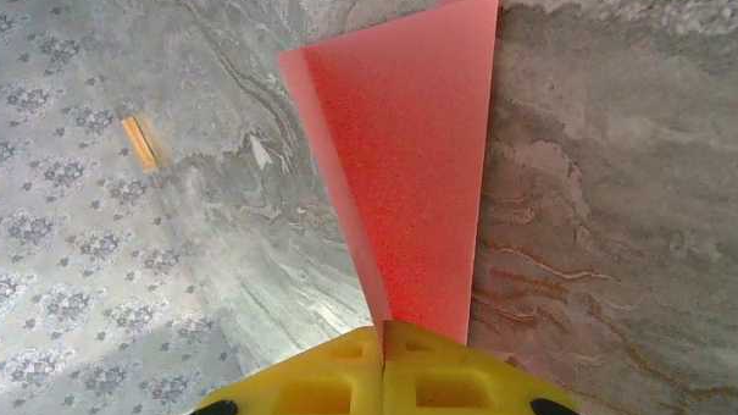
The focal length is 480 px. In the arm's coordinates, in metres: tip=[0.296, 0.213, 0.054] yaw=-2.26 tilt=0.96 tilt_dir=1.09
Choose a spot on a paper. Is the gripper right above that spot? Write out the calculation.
Paper: at (392, 94)
Going straight down, the gripper lands at: (518, 259)
Offset right in the picture ≈ -0.027 m
Offset up in the picture ≈ 0.037 m
Picture right, in the arm's axes = (cos(yaw), sin(yaw)) = (cos(-2.26), sin(-2.26)) = (-0.636, -0.772)
Picture up, in the arm's axes = (-sin(yaw), cos(yaw)) = (0.772, -0.636)
Move = offset right × picture right + offset up × picture up = -0.027 × (-0.636, -0.772) + 0.037 × (0.772, -0.636) = (0.046, -0.003) m
Goal = tip + move = (0.296, 0.213) + (0.046, -0.003) = (0.342, 0.210) m
Distance to move = √(0.046² + (-0.003)²) = 0.046 m
Lined up (within 0.02 m)? 0.046 ≥ 0.02, so no
